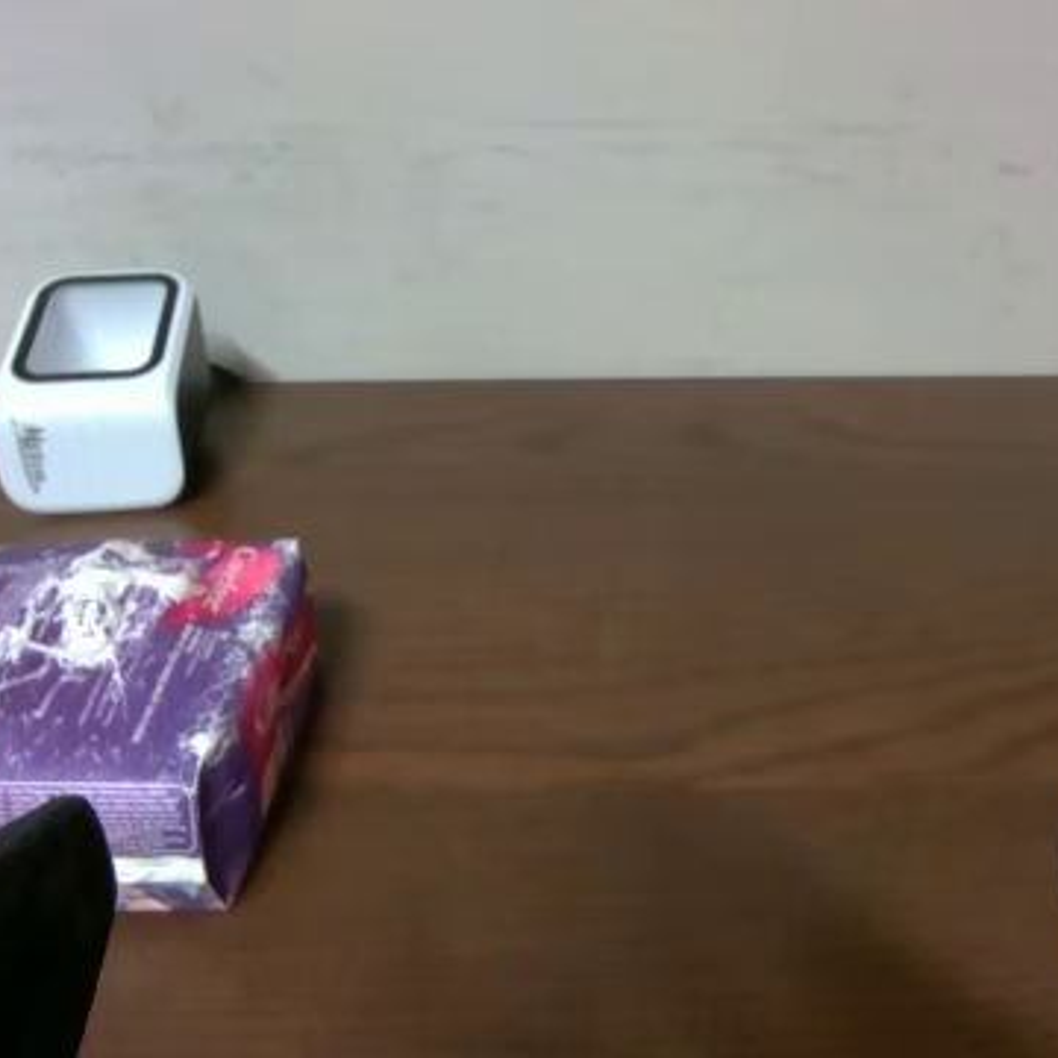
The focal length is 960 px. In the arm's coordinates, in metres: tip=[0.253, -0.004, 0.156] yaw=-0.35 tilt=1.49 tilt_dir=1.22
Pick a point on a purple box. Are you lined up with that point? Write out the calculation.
Purple box: pixel (95, 680)
Going straight down, the gripper lands: below the picture
Gap right in the picture ≈ -0.138 m
Gap up in the picture ≈ 0.152 m
Picture right, in the arm's axes = (cos(yaw), sin(yaw)) = (cos(-0.35), sin(-0.35)) = (0.939, -0.343)
Picture up, in the arm's axes = (-sin(yaw), cos(yaw)) = (0.343, 0.939)
Move = gap right × picture right + gap up × picture up = -0.138 × (0.939, -0.343) + 0.152 × (0.343, 0.939) = (-0.077, 0.190) m
Target = tip + move = (0.253, -0.004) + (-0.077, 0.190) = (0.176, 0.186) m
Length of the move = √((-0.077)² + 0.190²) = 0.205 m
Lined up (within 0.02 m)? 0.205 ≥ 0.02, so no
